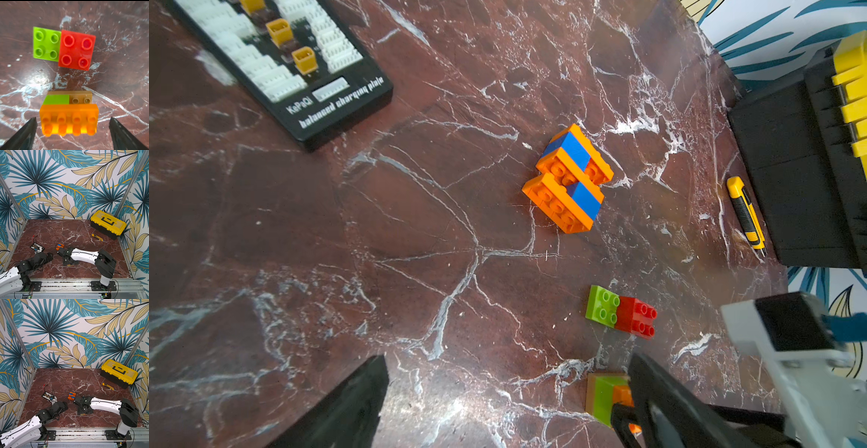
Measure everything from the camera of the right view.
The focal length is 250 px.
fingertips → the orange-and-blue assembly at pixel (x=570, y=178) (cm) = 17
